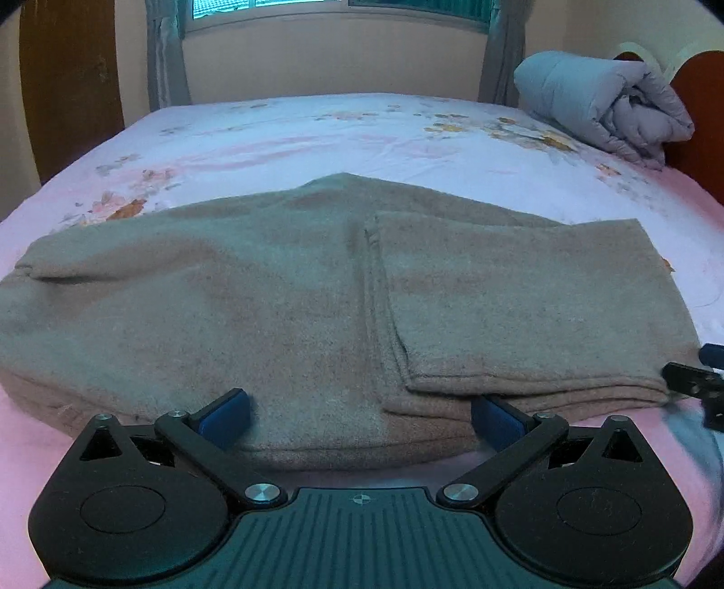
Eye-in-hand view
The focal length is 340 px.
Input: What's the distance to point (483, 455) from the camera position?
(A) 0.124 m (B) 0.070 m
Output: (A) 0.124 m
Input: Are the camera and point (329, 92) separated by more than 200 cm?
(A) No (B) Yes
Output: (A) No
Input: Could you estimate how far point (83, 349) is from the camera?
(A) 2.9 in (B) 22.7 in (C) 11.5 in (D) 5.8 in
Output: (D) 5.8 in
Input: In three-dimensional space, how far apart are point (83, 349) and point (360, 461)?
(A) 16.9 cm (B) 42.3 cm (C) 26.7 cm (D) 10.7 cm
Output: (A) 16.9 cm
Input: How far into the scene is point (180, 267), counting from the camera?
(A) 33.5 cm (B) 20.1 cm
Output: (B) 20.1 cm
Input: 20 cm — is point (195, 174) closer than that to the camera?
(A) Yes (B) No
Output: (B) No
